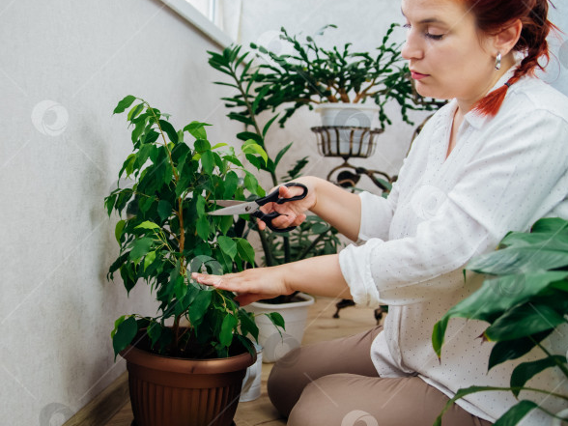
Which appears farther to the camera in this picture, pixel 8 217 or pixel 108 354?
pixel 108 354

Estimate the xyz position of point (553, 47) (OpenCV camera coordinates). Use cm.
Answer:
(94, -58, 205)

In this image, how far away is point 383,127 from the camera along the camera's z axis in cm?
246

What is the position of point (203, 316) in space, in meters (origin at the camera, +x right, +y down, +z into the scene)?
(-0.16, 0.20, 1.13)

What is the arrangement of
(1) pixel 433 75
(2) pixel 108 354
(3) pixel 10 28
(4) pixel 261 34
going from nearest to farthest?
(3) pixel 10 28 → (1) pixel 433 75 → (2) pixel 108 354 → (4) pixel 261 34

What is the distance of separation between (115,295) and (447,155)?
832 millimetres

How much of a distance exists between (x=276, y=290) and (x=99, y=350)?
0.53 metres

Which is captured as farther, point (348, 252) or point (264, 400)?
point (264, 400)

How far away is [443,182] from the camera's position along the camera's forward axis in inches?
44.2

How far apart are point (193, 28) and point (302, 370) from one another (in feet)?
3.85

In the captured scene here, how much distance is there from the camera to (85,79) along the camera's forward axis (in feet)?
3.80

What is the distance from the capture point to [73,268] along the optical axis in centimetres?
115

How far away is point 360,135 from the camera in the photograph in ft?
7.46

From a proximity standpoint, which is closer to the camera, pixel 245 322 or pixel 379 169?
pixel 245 322

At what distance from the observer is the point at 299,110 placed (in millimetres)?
2924

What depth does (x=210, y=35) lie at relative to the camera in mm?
2083

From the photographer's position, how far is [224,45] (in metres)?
2.33

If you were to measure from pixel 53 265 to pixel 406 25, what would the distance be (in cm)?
80

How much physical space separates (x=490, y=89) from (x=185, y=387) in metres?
0.83

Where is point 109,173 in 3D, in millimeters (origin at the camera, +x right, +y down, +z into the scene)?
(-400, -91, 1300)

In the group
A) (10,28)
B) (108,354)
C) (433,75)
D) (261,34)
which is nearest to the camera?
(10,28)

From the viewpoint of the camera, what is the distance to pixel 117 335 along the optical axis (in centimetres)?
110

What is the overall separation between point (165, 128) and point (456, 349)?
70 centimetres
